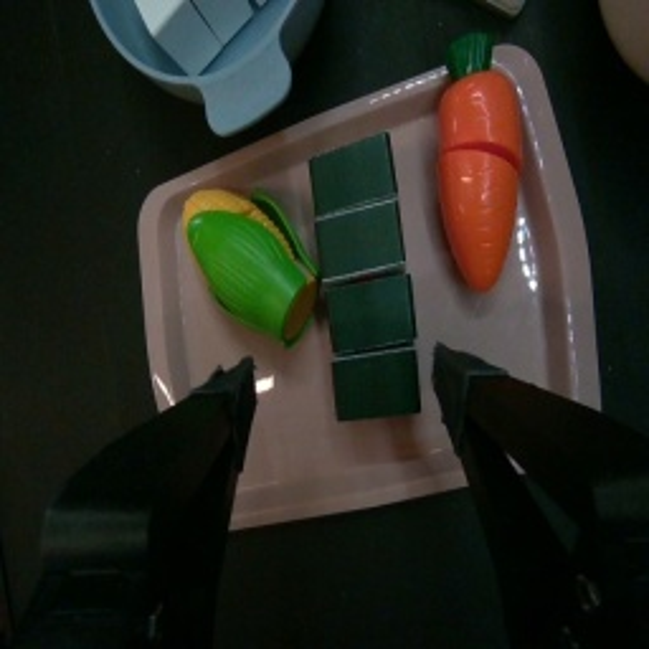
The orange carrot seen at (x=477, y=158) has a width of 34 millimetres.
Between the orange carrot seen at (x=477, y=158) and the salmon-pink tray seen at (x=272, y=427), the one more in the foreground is the orange carrot.
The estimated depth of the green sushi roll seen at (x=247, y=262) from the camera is 181 millimetres.
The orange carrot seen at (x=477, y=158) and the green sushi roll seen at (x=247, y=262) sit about 106 millimetres from each other.
